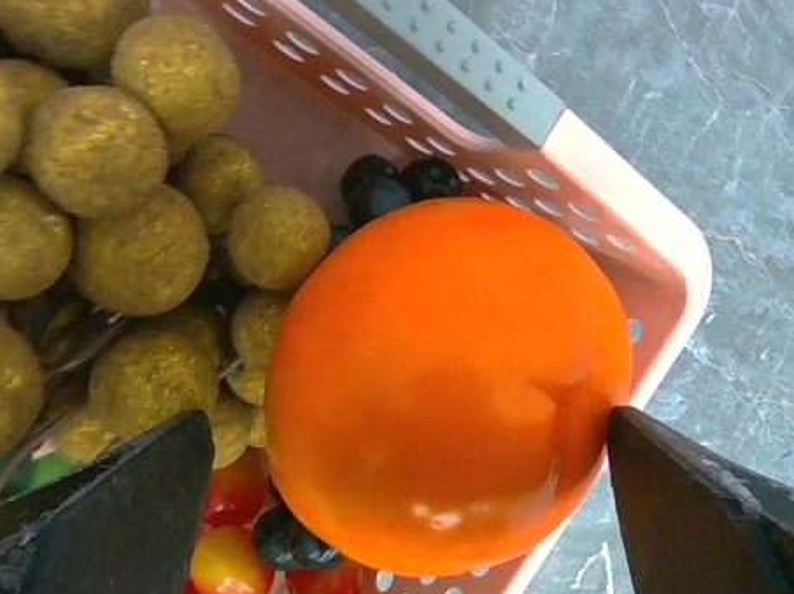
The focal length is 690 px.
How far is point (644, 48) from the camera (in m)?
0.237
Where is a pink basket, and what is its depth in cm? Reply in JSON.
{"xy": [321, 104], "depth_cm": 20.1}
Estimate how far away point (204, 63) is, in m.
0.118
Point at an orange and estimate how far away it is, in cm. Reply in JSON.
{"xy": [449, 368], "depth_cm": 12.3}
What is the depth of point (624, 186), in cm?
15.3
